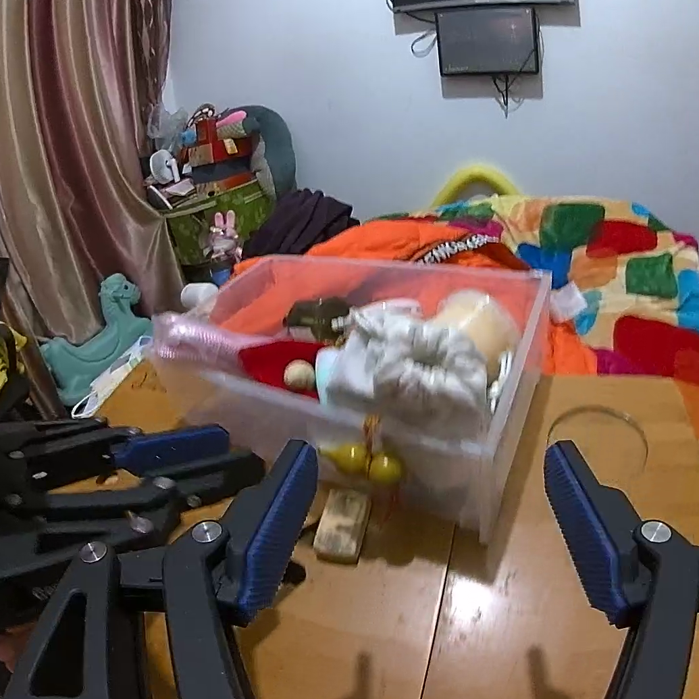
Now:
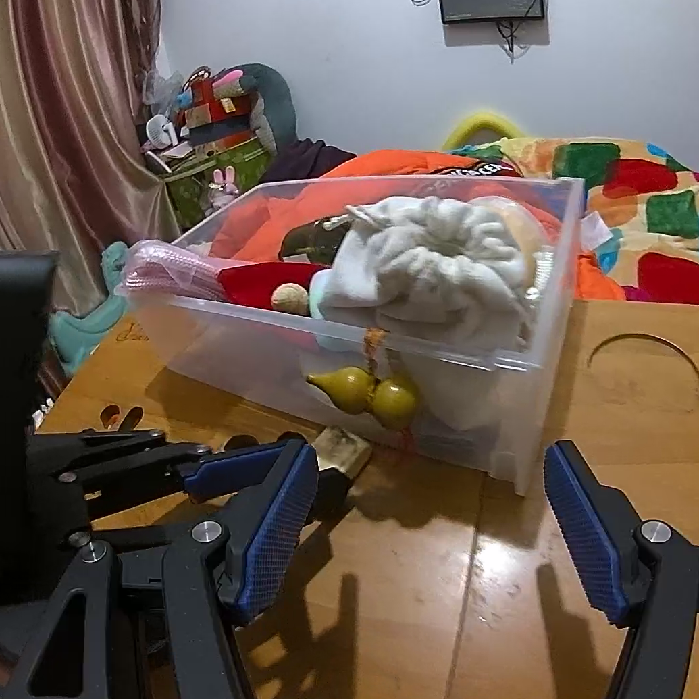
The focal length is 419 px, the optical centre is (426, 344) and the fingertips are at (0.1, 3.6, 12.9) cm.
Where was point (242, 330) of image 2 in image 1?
[258, 400]
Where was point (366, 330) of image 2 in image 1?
[365, 417]
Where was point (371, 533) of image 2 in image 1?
[363, 568]
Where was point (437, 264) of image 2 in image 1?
[420, 378]
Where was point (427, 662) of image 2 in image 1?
[406, 670]
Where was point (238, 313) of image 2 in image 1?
[258, 391]
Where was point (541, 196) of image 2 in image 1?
[515, 287]
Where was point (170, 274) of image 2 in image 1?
[198, 351]
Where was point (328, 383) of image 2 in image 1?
[335, 456]
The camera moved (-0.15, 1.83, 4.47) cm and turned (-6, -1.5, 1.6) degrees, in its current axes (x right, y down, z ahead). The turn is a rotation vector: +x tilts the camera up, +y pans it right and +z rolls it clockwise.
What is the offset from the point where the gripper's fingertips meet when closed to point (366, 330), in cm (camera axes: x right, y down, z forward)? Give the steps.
Match in image 1: (365, 417)
Lens distortion: small
Corrected for the turn = (365, 417) rotated by (6, 1.5, -1.6) degrees = (378, 374)
Shift in y = 374 − 330 = 44 px
Pixels from centre = 374 − 344 = 30 px
Depth = (focal length × move down − pixels from centre × move ahead) ÷ shift = (419 × 1.83 − 30 × 4.47) ÷ 44 = (766.77 − 134.1) ÷ 44 = 632.67 ÷ 44 = 14.4 cm
Right of the camera = (x − centre x) × depth ÷ focal length = (366 − 426) × 14.4 ÷ 419 = -2.1 cm
Down from the camera = (y − centre y) × depth ÷ focal length = (330 − 344) × 14.4 ÷ 419 = -0.5 cm
From the fingertips = (right, down, depth) − fingertips = (-2.1, -0.5, 14.4) − (0.1, 3.6, 12.9) = (-2.2, -4.1, 1.5) cm
Is that point where the fingertips would close? no
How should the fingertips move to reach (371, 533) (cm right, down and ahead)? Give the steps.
Match in image 1: (363, 568)
Lens distortion: too large to triangulate
Estimated depth ≈ 16.0 cm
Right of the camera ≈ -2.3 cm
Down from the camera ≈ 7.8 cm
From the fingertips = (right, down, depth) − fingertips = (-2.3, 7.8, 16.0) − (0.1, 3.6, 12.9) = (-2.4, 4.2, 3.1) cm
Is that point where the fingertips would close? no
